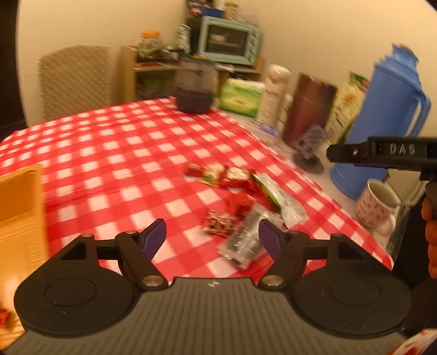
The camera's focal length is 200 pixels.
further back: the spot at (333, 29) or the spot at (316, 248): the spot at (333, 29)
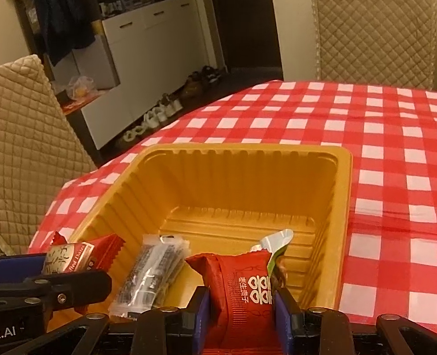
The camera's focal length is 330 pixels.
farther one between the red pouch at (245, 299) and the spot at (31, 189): the spot at (31, 189)
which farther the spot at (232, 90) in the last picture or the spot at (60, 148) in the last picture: the spot at (232, 90) in the last picture
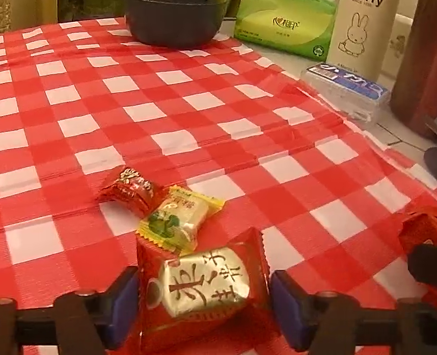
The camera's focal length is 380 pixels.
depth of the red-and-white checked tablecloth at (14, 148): 24.0cm
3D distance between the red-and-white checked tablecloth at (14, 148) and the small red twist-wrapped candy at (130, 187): 10.6cm
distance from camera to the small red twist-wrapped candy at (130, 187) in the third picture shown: 20.2cm
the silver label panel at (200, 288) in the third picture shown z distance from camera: 13.7cm
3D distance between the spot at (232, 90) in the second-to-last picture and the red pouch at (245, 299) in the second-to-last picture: 284.5cm
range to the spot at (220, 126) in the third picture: 29.7cm
